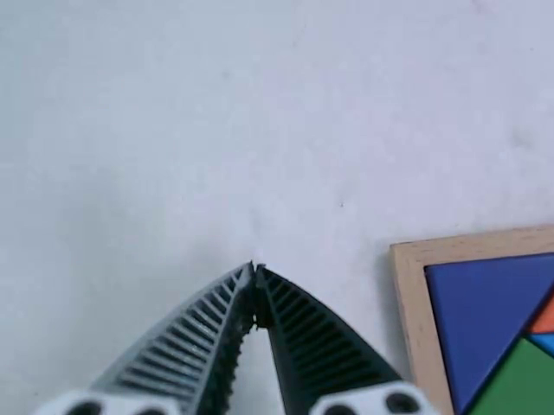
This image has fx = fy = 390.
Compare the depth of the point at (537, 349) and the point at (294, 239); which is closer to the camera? the point at (537, 349)
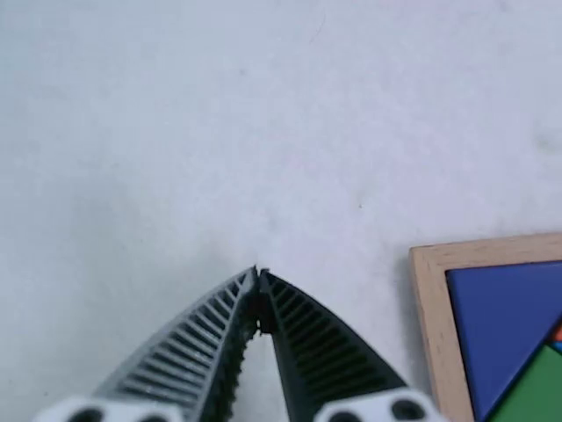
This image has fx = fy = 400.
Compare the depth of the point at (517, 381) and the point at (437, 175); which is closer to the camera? the point at (517, 381)
